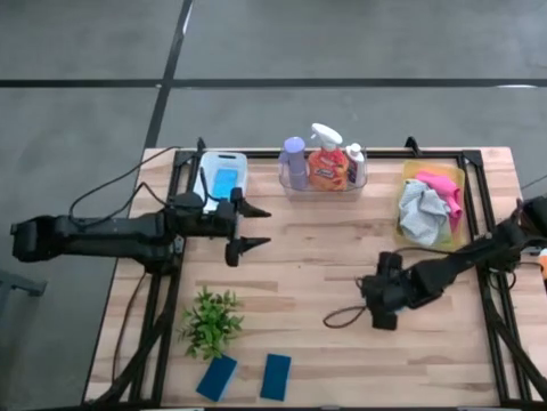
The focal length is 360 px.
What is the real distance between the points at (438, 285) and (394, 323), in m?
0.204
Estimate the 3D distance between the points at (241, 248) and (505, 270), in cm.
65.1
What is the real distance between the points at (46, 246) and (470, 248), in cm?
83.4
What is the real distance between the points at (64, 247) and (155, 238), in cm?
18.7
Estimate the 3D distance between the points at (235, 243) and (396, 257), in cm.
39.4
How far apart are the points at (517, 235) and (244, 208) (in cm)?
58.1
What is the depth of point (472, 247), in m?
0.690
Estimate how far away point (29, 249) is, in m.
0.721
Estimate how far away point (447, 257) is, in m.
0.715
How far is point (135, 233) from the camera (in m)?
0.787
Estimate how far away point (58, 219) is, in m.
0.729
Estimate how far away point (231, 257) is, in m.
0.800
